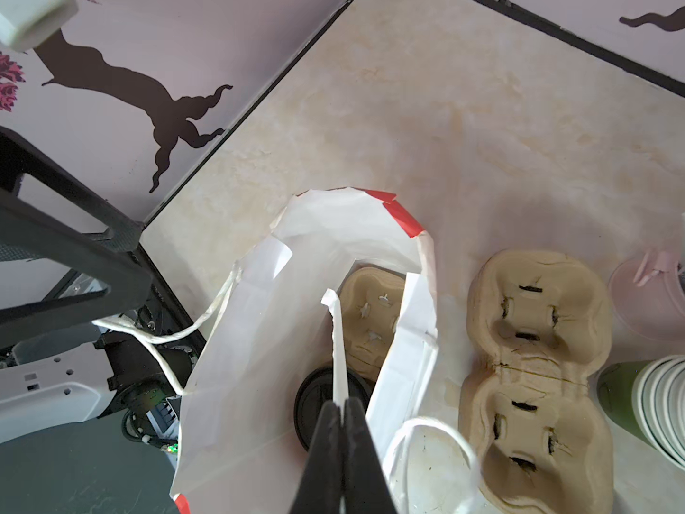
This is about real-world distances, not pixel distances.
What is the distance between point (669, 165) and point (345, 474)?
0.566 meters

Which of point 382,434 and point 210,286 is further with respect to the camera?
point 210,286

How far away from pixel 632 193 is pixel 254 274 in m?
0.486

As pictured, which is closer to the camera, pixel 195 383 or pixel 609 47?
pixel 195 383

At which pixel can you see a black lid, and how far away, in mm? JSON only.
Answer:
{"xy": [308, 408], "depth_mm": 349}

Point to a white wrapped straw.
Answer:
(338,344)

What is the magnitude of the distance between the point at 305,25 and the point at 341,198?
57.5 centimetres

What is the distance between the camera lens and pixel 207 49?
53.0 centimetres

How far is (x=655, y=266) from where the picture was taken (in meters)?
0.311

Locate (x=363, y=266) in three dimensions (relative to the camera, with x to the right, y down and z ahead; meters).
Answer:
(0.029, 0.011, 0.446)

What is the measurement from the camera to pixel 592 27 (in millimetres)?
477

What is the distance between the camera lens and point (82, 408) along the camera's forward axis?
1.079 ft

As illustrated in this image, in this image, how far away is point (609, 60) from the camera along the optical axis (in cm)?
47.1

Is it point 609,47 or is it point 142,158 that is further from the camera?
point 142,158

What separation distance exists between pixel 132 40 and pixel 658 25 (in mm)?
745

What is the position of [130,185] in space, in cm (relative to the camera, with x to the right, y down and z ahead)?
(-39.9, -12.6, 59.2)

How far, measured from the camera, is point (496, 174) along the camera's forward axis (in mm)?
460

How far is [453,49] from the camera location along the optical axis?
520mm

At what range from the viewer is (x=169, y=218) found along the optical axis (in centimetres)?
58.4

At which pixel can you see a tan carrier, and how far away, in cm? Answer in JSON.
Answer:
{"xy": [372, 319], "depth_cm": 45.2}
